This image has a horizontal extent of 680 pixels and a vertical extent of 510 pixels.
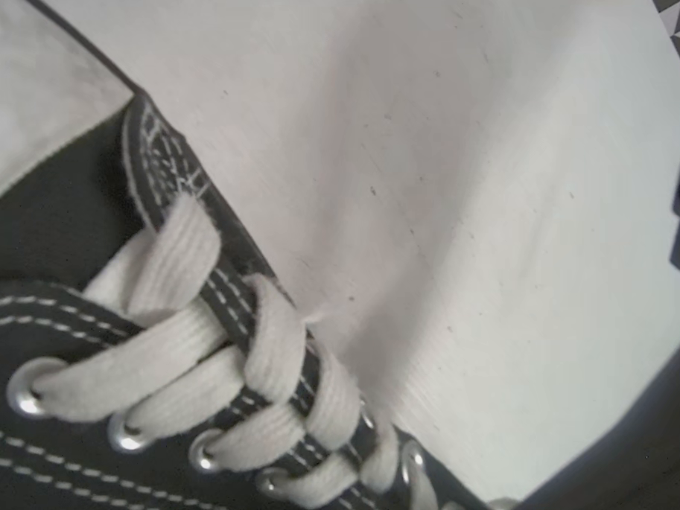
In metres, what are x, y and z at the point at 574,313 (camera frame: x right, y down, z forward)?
(0.112, 0.027, 0.268)

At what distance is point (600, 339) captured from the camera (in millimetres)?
283

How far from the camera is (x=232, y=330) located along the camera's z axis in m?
0.086

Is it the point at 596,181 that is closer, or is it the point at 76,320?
the point at 76,320

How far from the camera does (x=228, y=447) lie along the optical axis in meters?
0.090

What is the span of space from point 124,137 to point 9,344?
36 mm

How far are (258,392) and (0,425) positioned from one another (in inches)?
1.65

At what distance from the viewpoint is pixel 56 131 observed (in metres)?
0.074

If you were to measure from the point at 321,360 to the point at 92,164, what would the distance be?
5.4 centimetres

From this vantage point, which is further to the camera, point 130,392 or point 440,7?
point 440,7

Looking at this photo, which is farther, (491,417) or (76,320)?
(491,417)

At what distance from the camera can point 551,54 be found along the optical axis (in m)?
0.308

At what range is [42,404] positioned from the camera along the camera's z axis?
70mm

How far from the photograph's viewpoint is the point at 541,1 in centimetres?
31.2

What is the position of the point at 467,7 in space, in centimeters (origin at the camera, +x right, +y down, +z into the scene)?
(5.8, -11.1, 25.5)

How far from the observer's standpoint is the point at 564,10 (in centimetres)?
33.2

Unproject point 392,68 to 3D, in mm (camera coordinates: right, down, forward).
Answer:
(19, -69, 205)

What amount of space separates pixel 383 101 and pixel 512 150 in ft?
0.292

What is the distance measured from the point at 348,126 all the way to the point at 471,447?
0.384 ft

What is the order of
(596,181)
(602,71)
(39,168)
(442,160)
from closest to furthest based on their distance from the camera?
(39,168), (442,160), (596,181), (602,71)

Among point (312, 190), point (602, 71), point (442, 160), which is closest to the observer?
point (312, 190)

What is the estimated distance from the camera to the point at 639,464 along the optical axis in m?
0.102

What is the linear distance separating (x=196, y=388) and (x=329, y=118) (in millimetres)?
114
